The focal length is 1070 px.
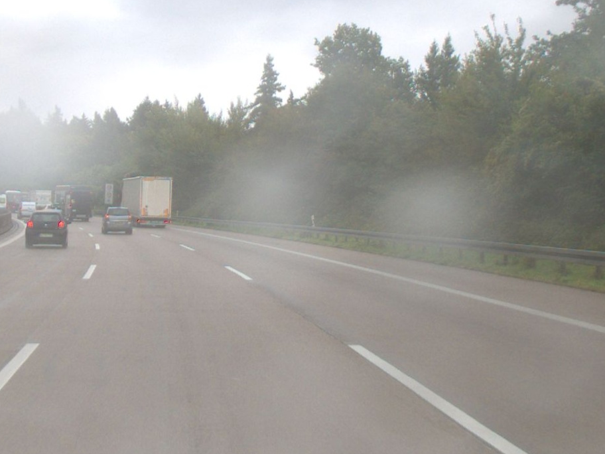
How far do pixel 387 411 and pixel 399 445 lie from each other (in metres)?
1.28

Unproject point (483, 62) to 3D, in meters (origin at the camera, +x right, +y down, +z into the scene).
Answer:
(8.73, -7.61, 52.90)

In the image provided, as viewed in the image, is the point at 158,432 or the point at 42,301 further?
the point at 42,301

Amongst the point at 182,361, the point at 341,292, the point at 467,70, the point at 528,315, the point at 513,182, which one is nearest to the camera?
the point at 182,361

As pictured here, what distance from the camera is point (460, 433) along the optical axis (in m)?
7.64

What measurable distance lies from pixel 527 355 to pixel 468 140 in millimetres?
42649

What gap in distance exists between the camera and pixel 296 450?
22.9 ft

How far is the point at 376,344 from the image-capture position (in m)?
12.9

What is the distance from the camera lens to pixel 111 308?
55.0 ft

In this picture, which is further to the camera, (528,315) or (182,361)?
(528,315)

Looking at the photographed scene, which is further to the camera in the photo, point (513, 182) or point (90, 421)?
point (513, 182)

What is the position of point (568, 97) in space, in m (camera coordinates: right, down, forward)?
(9.26, -4.32, 38.49)

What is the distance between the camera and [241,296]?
19.4m

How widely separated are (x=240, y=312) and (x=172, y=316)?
1383mm

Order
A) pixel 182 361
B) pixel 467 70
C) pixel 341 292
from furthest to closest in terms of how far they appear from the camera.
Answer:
pixel 467 70, pixel 341 292, pixel 182 361

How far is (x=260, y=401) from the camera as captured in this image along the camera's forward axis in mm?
8766

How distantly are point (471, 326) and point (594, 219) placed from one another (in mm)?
20631

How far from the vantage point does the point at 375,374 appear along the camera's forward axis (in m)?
10.4

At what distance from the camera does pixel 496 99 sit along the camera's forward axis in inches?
2068

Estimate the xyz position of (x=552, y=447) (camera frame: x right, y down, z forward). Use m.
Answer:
(1.63, 1.38, 7.25)

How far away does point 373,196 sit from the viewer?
6490 cm

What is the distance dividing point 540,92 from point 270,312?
96.9 feet

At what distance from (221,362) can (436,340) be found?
3.24 m
